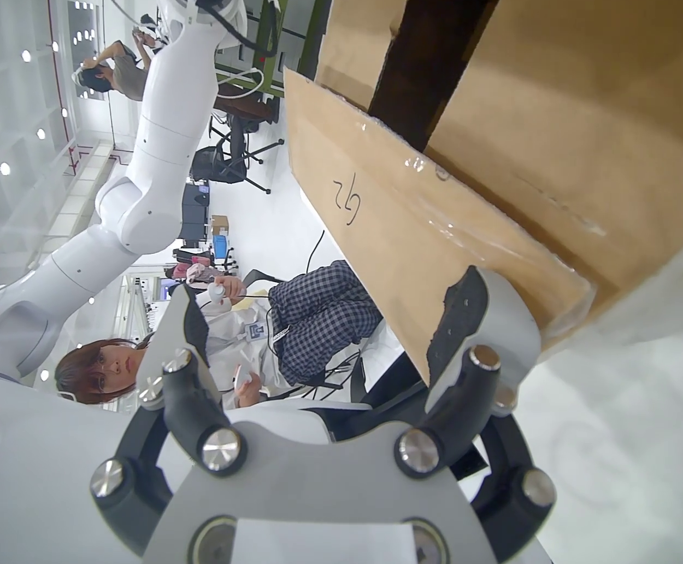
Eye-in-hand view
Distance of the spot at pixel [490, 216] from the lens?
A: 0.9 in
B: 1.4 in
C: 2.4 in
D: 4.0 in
D
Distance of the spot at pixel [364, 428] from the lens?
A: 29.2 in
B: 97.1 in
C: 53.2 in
A
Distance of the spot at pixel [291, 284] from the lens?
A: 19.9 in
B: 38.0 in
B
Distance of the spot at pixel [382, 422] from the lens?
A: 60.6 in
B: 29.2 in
B
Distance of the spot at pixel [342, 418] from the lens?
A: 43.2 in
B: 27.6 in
B
